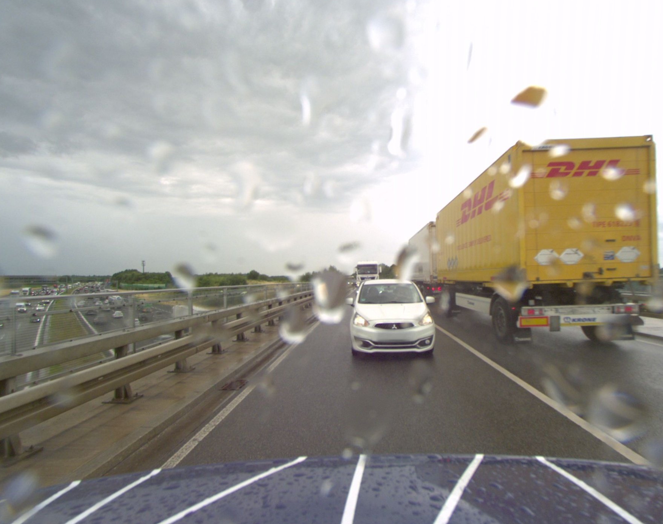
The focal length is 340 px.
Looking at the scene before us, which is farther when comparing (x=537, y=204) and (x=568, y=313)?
(x=537, y=204)

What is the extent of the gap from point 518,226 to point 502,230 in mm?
775

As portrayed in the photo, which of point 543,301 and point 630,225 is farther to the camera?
point 543,301

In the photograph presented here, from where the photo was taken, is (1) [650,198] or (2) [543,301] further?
(2) [543,301]

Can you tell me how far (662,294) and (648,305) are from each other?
17.1 inches

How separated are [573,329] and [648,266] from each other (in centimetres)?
117

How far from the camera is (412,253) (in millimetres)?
20944

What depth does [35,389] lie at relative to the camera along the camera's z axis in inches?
128

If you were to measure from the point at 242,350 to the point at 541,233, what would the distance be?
252 inches

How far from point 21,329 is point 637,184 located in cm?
757

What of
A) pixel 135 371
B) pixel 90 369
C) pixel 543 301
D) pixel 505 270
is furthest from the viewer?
pixel 505 270

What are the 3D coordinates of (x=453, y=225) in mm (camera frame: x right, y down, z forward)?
(3905, -1154, 10652)

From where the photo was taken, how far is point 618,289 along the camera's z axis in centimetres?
397

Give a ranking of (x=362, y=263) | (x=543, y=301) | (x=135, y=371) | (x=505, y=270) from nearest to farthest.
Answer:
(x=135, y=371), (x=543, y=301), (x=505, y=270), (x=362, y=263)

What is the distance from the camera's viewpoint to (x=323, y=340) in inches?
368

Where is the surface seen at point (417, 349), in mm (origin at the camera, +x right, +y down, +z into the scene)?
(1656, 1660, 6336)

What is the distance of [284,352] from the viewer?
313 inches

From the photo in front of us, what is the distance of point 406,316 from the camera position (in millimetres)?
6734

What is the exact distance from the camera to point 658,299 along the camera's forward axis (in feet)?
13.1

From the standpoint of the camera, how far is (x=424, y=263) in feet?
53.5

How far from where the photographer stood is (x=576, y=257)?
14.0 feet

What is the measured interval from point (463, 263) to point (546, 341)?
467 centimetres

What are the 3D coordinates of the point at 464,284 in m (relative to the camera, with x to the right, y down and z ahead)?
(3.94, 0.68, 9.73)
